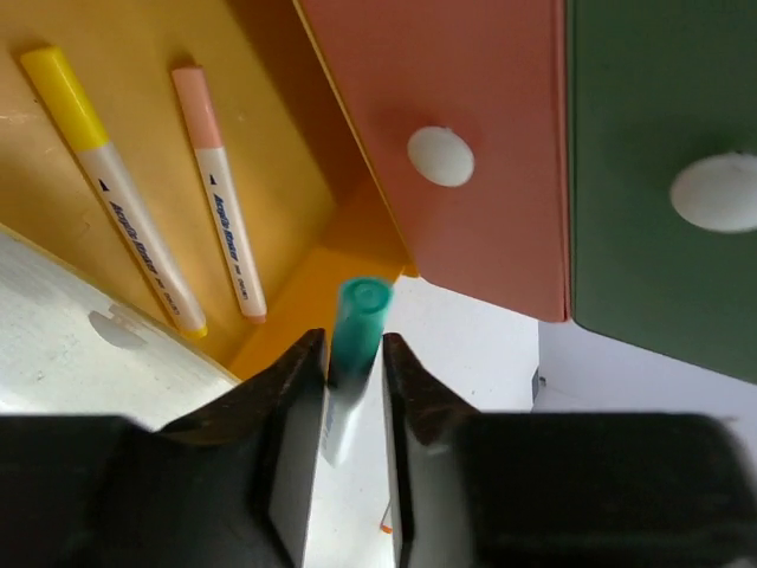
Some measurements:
Am I to the right of the small white knob at (440, 154), meaning I should slide left?
A: No B: Yes
A
How far would the fingers have to move in a straight line to touch the yellow drawer at (319, 221)?
A: 6.4 cm B: 13.1 cm
B
How far away from the fingertips is the green drawer at (664, 71)?
A: 15.7 cm B: 7.0 cm C: 10.5 cm
C
By how much, and which way, is the green marker off to the side of the gripper? Answer in cm.
0.4 cm right
Left or right of the gripper: the orange-red drawer at (468, 68)?
A: left B: right
B
What is the projected distance from the fingertips to the orange-red drawer at (468, 68) along the approach direction?
A: 3.5 cm B: 6.3 cm C: 11.5 cm
A
